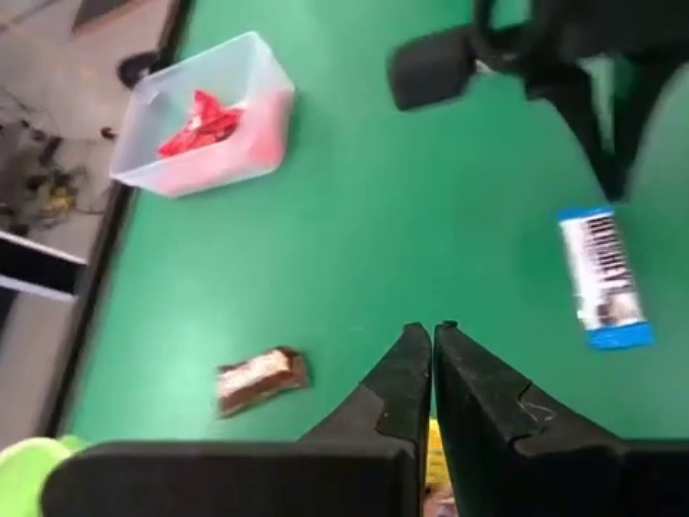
Question: Depth ordering question: point column 541, row 59 in front of point column 623, row 342 relative to the camera?
Answer: Yes

Question: What's the distance to point column 477, row 42 from the camera position in inches? Tell me briefly.
Answer: 7.8 inches or so.

Question: Distance of point column 293, row 326 from the lens in inches? Answer in a sentence.
Answer: It's 15.0 inches away.

Question: How far into the scene is point column 59, row 208, counting from the camera in inches? Tell me briefly.
Answer: Around 100.2 inches.

Question: Which one's further back, point column 33, row 368 or point column 20, row 75? Answer in a sentence.
Answer: My answer is point column 20, row 75.

Question: Distance from point column 59, row 208 to point column 33, row 368 in inches? Tell me briefly.
Answer: Close to 33.6 inches.

